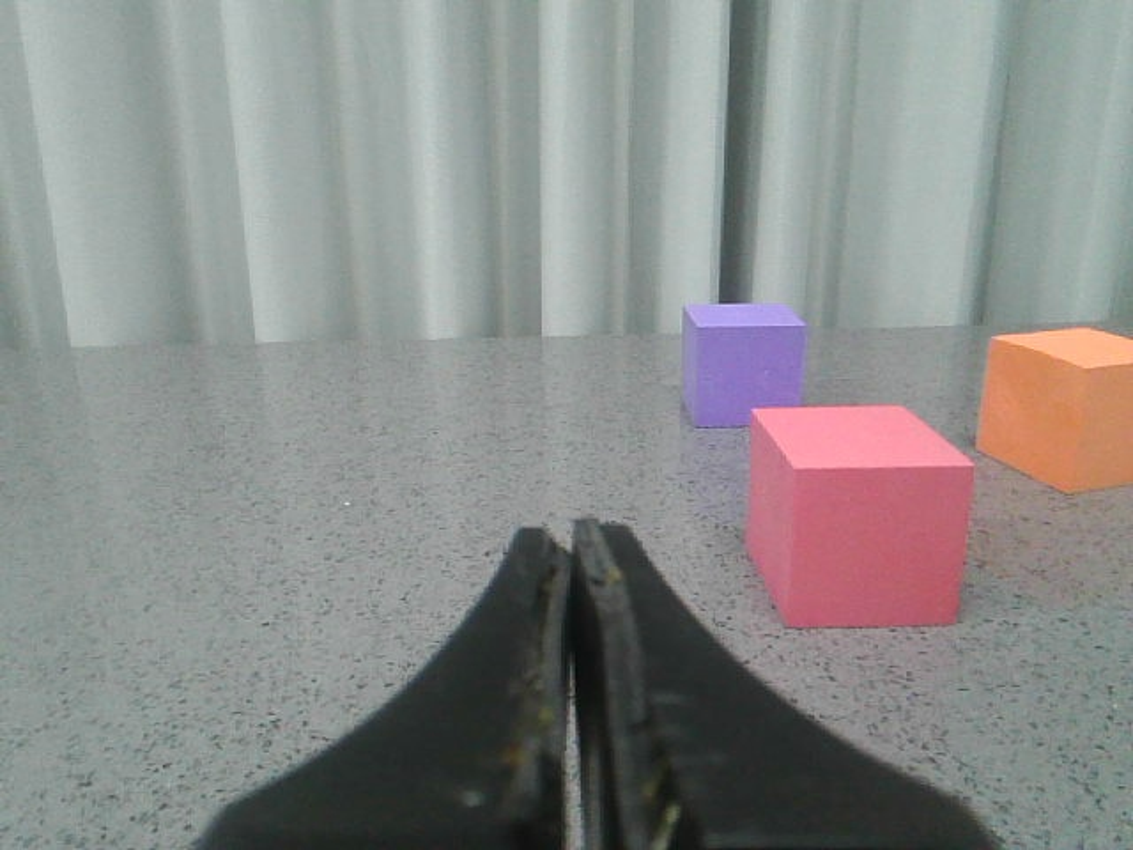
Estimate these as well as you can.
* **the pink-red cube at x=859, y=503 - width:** 8.0 cm
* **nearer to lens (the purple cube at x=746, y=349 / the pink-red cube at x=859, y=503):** The pink-red cube
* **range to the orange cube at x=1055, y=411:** 40.8 cm
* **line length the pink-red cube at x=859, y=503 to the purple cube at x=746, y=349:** 20.5 cm
